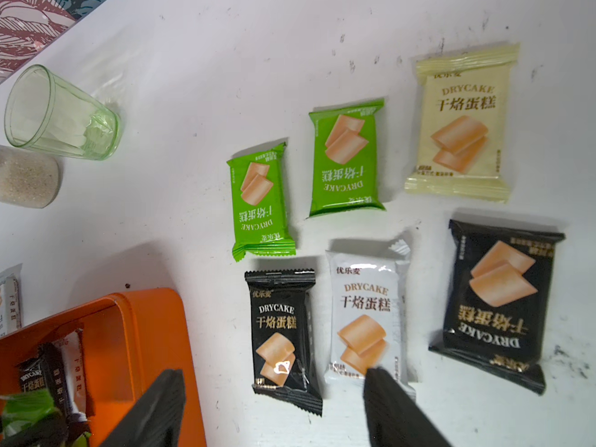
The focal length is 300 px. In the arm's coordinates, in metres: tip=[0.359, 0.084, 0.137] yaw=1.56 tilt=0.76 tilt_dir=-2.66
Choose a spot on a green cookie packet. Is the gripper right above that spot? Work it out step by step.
Green cookie packet: pixel (346, 152)
Going straight down, the gripper lands at: (343, 328)
Gap right in the image ≈ 0.007 m
Gap up in the image ≈ 0.110 m
Image right, in the arm's axes = (cos(yaw), sin(yaw)) = (cos(1.56), sin(1.56)) = (0.011, 1.000)
Image up, in the arm's axes = (-sin(yaw), cos(yaw)) = (-1.000, 0.011)
Move = gap right * image right + gap up * image up = 0.007 * (0.011, 1.000) + 0.110 * (-1.000, 0.011) = (-0.110, 0.008) m
New position = tip + move = (0.359, 0.084) + (-0.110, 0.008) = (0.249, 0.092) m
Length of the move = sqrt((-0.110)^2 + 0.008^2) = 0.110 m
Lined up (within 0.02 m)? 0.110 >= 0.02, so no
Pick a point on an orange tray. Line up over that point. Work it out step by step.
Orange tray: pixel (135, 332)
Going straight down, the gripper lands at: (343, 328)
Gap right in the image ≈ -0.141 m
Gap up in the image ≈ -0.008 m
Image right, in the arm's axes = (cos(yaw), sin(yaw)) = (cos(1.56), sin(1.56)) = (0.011, 1.000)
Image up, in the arm's axes = (-sin(yaw), cos(yaw)) = (-1.000, 0.011)
Move = gap right * image right + gap up * image up = -0.141 * (0.011, 1.000) + (-0.008) * (-1.000, 0.011) = (0.006, -0.141) m
New position = tip + move = (0.359, 0.084) + (0.006, -0.141) = (0.365, -0.057) m
Length of the move = sqrt(0.006^2 + (-0.141)^2) = 0.141 m
Lined up before the move (within 0.02 m)? 0.141 >= 0.02, so no
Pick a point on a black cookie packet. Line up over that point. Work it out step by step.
Black cookie packet: pixel (503, 268)
Going straight down, the gripper lands at: (343, 328)
Gap right in the image ≈ 0.088 m
Gap up in the image ≈ 0.035 m
Image right, in the arm's axes = (cos(yaw), sin(yaw)) = (cos(1.56), sin(1.56)) = (0.011, 1.000)
Image up, in the arm's axes = (-sin(yaw), cos(yaw)) = (-1.000, 0.011)
Move = gap right * image right + gap up * image up = 0.088 * (0.011, 1.000) + 0.035 * (-1.000, 0.011) = (-0.034, 0.088) m
New position = tip + move = (0.359, 0.084) + (-0.034, 0.088) = (0.325, 0.172) m
Length of the move = sqrt((-0.034)^2 + 0.088^2) = 0.094 m
Lined up before the move (within 0.02 m)? 0.094 >= 0.02, so no
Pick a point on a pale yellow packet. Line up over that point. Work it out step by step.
Pale yellow packet: pixel (464, 82)
Going straight down, the gripper lands at: (343, 328)
Gap right in the image ≈ 0.079 m
Gap up in the image ≈ 0.140 m
Image right, in the arm's axes = (cos(yaw), sin(yaw)) = (cos(1.56), sin(1.56)) = (0.011, 1.000)
Image up, in the arm's axes = (-sin(yaw), cos(yaw)) = (-1.000, 0.011)
Move = gap right * image right + gap up * image up = 0.079 * (0.011, 1.000) + 0.140 * (-1.000, 0.011) = (-0.139, 0.081) m
New position = tip + move = (0.359, 0.084) + (-0.139, 0.081) = (0.220, 0.165) m
Length of the move = sqrt((-0.139)^2 + 0.081^2) = 0.161 m
Lined up before the move (within 0.02 m)? 0.161 >= 0.02, so no
